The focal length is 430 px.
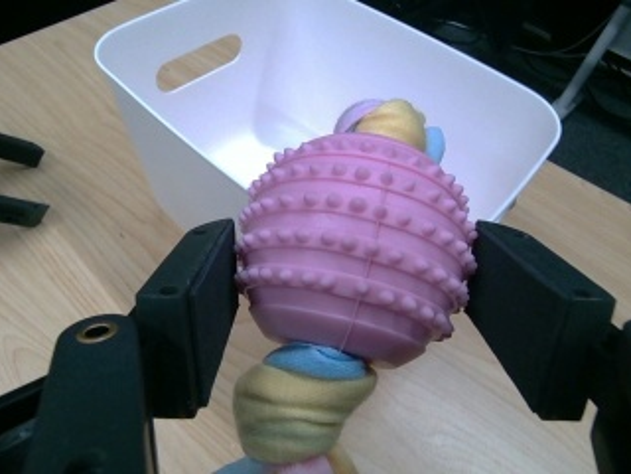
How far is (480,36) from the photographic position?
6.043 feet

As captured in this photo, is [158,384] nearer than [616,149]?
Yes

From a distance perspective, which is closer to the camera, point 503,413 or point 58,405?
point 58,405

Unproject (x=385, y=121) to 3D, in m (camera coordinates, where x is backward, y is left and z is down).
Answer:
(-0.092, -0.015, -0.025)

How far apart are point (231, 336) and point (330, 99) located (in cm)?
22.3

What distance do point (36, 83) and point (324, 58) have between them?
32.8 cm

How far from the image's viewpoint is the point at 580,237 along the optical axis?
1.296ft

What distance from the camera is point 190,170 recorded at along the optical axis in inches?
9.62

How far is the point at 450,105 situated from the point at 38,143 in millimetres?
382

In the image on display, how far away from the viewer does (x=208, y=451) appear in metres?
0.271

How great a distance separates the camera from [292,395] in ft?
0.232

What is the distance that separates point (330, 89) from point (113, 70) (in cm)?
17.8

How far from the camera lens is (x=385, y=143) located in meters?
0.078

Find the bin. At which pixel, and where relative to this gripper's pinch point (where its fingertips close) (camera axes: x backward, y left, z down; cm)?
[139, 109], offset (-13.3, 11.0, -7.9)

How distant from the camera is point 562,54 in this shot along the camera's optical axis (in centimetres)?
172.7

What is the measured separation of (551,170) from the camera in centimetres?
44.3

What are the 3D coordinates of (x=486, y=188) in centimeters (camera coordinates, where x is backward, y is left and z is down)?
(-31.3, -12.5, -3.6)

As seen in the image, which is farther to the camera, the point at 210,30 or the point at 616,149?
the point at 616,149

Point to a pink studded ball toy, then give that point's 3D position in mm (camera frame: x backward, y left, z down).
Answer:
(357,267), at (-70, -7, 5)
